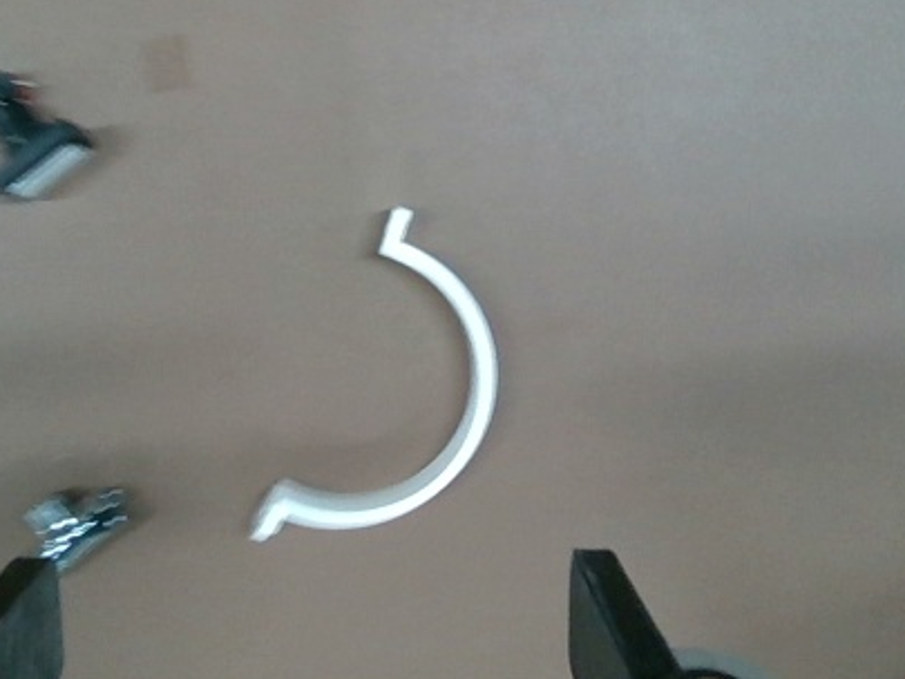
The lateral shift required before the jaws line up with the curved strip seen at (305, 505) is 2.8 cm left.
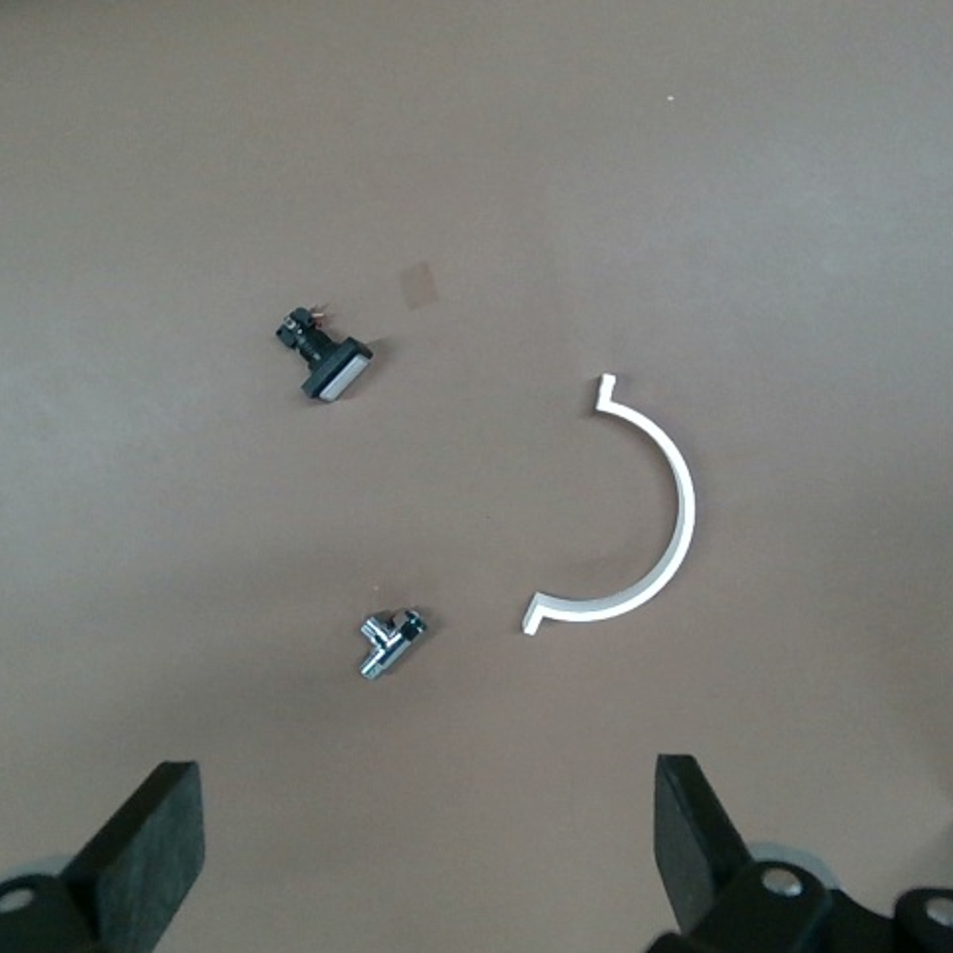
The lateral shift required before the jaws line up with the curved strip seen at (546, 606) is 5.7 cm right.
